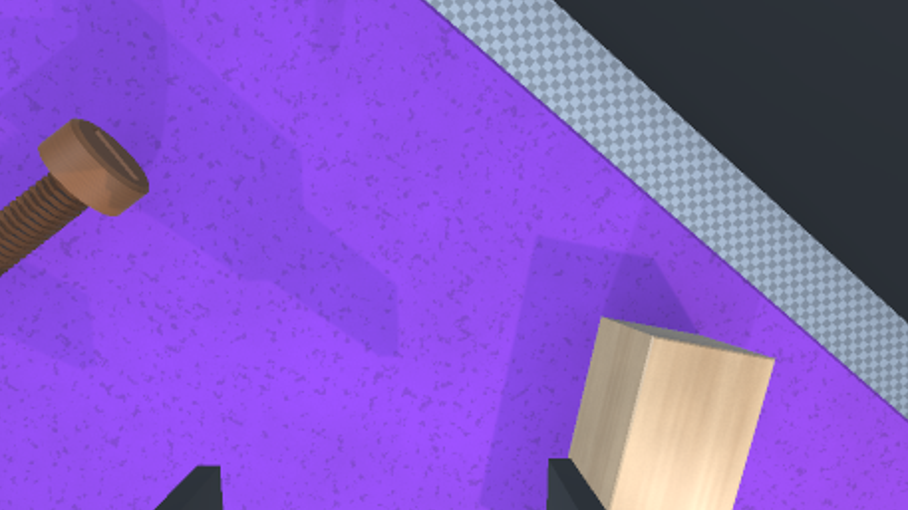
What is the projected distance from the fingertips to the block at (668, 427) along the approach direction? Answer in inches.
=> ~0.8 inches.
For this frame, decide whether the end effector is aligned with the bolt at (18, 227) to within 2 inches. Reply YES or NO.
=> NO.
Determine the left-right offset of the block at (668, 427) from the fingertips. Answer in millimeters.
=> 93 millimeters right.
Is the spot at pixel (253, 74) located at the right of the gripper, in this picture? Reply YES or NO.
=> NO.
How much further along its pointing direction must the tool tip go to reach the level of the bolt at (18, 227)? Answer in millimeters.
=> ~40 millimeters.
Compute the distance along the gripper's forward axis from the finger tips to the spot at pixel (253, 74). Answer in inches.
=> ~2.5 inches.
